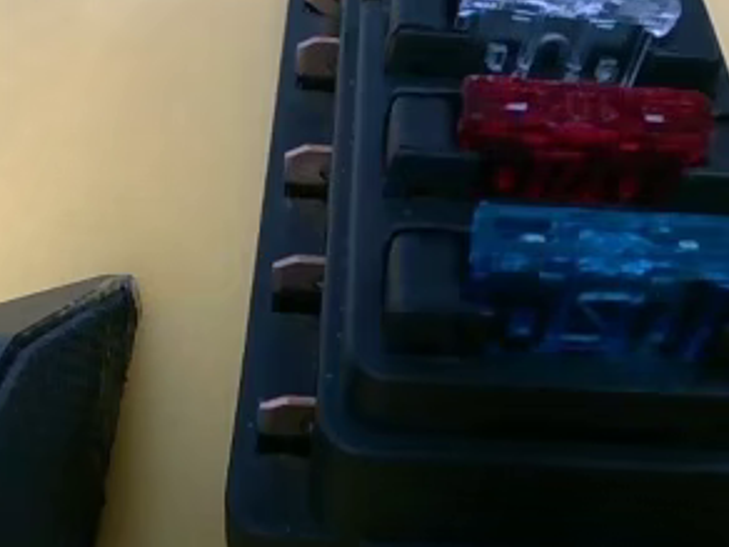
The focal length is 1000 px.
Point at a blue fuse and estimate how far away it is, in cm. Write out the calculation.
Position in the image: (575, 280)
Endpoints: (608, 352), (616, 210)
Size in the image = √((616 - 608)² + (352 - 210)²) = 142 px
Real size ≈ 1.1 cm
Distance from the camera = focal length · real size / size in the image = 1000 · 1.1 / 142 = 7.7 cm
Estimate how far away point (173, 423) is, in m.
0.097
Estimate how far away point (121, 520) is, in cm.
8.8
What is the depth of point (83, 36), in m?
0.140
